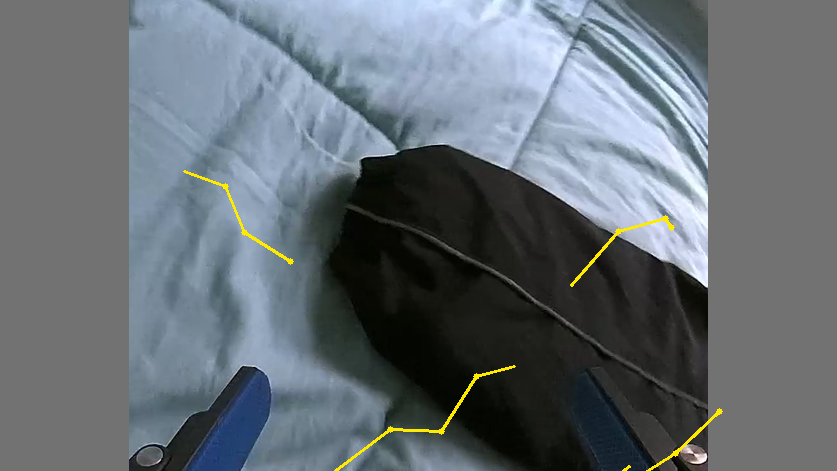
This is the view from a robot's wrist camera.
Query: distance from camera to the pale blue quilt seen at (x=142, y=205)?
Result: 17.6 centimeters
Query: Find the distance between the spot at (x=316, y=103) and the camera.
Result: 24.6 centimeters
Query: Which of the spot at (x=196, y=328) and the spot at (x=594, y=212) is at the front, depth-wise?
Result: the spot at (x=196, y=328)
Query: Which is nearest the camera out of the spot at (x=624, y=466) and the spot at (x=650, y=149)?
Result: the spot at (x=624, y=466)
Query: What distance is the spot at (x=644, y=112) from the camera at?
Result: 41.0 centimeters
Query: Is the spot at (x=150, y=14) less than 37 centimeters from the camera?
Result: yes
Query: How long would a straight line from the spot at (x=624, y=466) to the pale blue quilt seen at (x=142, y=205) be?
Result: 23.3 centimeters
